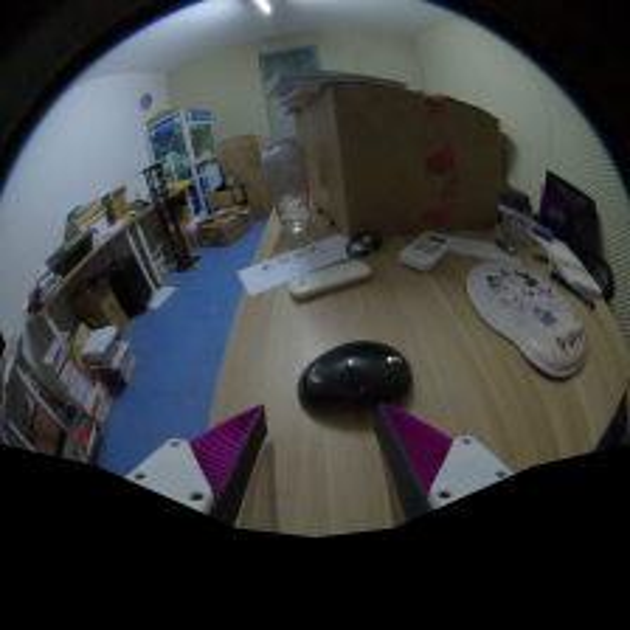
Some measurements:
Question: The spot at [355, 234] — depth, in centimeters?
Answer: 45.5

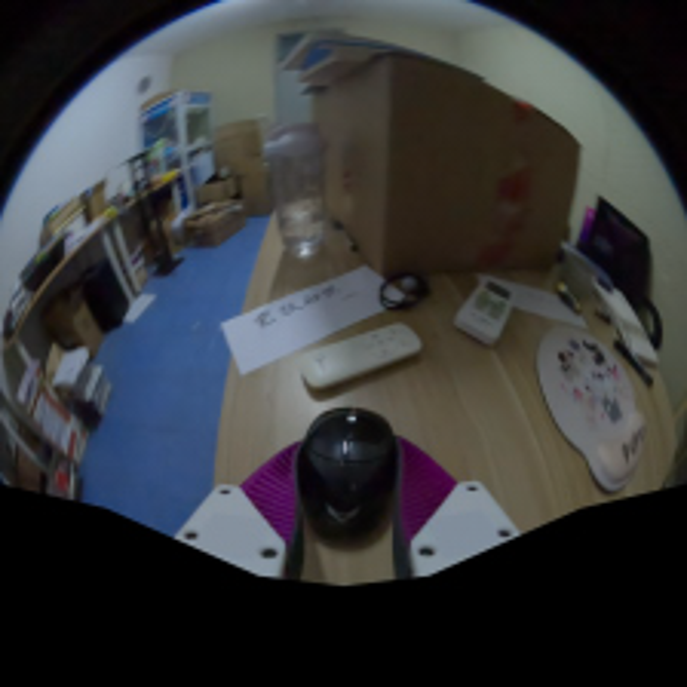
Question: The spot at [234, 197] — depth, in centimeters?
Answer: 244.4

